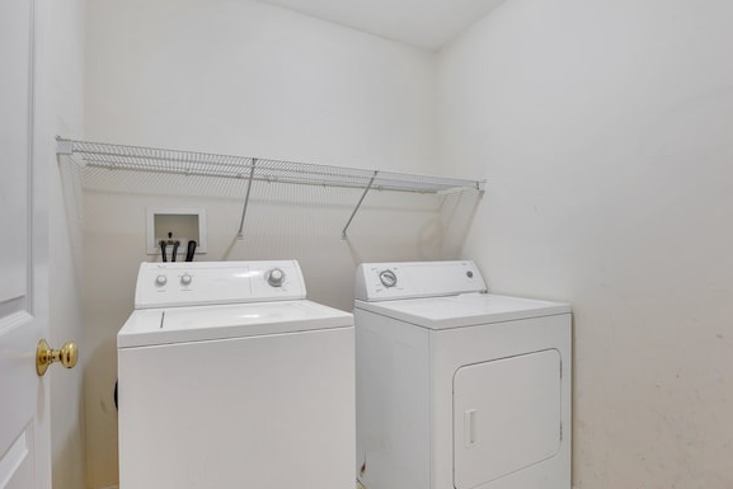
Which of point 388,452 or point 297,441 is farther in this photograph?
point 388,452

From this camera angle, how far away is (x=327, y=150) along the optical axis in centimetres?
223

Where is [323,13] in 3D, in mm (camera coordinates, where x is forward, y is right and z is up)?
(2188, -259, 1376)

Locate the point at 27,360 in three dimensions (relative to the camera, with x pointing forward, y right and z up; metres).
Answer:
(0.64, -0.62, -0.21)

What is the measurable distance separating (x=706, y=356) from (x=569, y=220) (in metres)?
0.72

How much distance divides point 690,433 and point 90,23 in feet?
9.99

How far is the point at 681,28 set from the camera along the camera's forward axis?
54.2 inches

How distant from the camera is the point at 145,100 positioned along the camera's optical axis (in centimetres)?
180

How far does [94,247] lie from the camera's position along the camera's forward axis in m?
1.68

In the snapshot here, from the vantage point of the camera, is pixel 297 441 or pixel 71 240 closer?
pixel 297 441

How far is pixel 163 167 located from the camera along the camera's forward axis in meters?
1.78

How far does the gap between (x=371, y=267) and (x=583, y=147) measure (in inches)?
45.2

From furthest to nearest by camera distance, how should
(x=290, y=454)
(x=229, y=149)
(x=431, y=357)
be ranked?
(x=229, y=149)
(x=431, y=357)
(x=290, y=454)

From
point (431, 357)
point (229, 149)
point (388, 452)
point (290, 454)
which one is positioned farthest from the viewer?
point (229, 149)

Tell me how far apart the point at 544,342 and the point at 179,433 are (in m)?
1.46

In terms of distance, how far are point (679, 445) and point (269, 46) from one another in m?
2.66

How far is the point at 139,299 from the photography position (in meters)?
1.44

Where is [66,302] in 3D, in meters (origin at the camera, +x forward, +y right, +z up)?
(1.39, -1.17, -0.23)

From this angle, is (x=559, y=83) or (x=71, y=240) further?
(x=559, y=83)

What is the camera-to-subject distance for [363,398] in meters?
1.79

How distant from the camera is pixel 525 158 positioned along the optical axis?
6.47 feet

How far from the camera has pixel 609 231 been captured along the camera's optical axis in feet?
5.19

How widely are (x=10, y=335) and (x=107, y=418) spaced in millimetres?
1462
